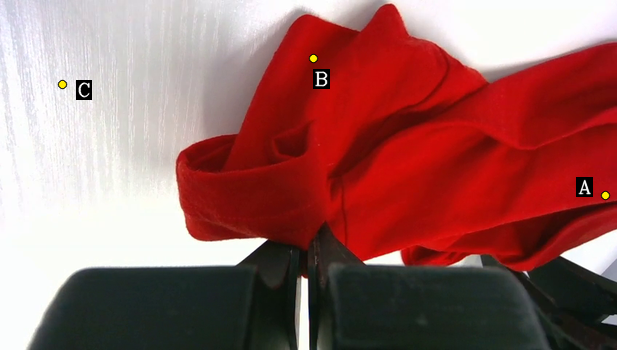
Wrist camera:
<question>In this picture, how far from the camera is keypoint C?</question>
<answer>about 10.9 cm</answer>
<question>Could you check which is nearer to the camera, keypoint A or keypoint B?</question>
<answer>keypoint B</answer>
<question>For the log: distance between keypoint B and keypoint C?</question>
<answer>about 9.4 cm</answer>
